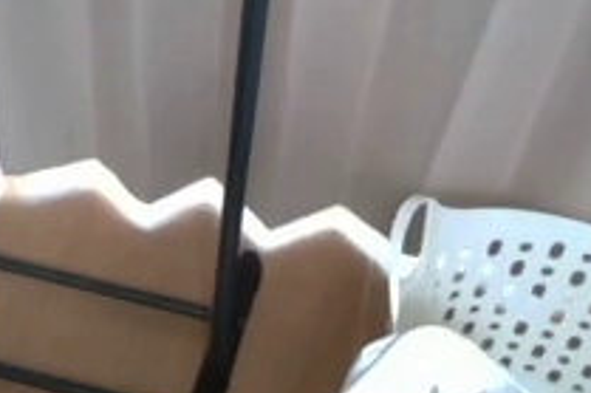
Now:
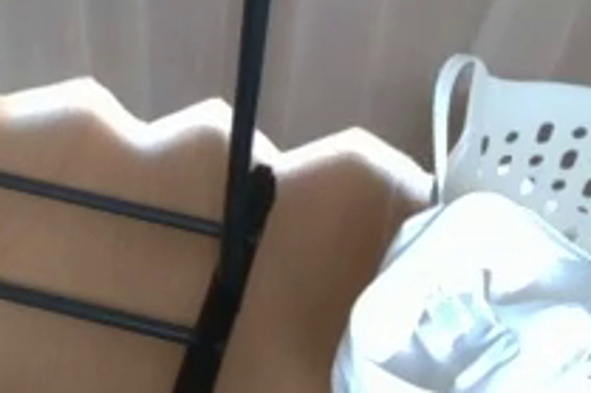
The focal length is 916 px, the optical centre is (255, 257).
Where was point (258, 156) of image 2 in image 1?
[247, 237]
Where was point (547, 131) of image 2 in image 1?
[496, 246]
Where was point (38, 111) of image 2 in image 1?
[48, 192]
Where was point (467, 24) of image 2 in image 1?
[431, 135]
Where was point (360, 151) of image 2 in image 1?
[341, 229]
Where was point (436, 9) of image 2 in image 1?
[404, 119]
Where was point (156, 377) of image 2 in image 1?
out of view
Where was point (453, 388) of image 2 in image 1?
out of view
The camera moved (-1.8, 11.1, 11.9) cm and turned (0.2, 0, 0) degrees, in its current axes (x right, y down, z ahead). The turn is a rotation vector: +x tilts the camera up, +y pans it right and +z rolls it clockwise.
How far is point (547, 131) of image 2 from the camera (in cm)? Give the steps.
Match in image 1: (496, 246)
Lens distortion: small
Without the rotation = (496, 246) rotated by (-0.2, 0, 0) degrees = (496, 249)
Disparity in y = 249 - 131 = 118 px
Pixels from centre = 249 - 257 = -8 px
Depth = (focal length * move down - pixels from centre * move ahead) / disparity = (916 * 11.1 - (-8) * 11.9) / 118 = (10167.6 - (-95.2)) / 118 = 10262.8 / 118 = 87.0 cm
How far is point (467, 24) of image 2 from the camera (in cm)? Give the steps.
Match in image 1: (431, 135)
Lens distortion: small
Without the rotation = (431, 135) rotated by (-0.2, 0, 0) degrees = (431, 138)
Disparity in y = 138 - 24 = 114 px
Pixels from centre = 138 - 257 = -119 px
Depth = (focal length * move down - pixels from centre * move ahead) / disparity = (916 * 11.1 - (-119) * 11.9) / 114 = (10167.6 - (-1416.1)) / 114 = 11583.7 / 114 = 101.6 cm
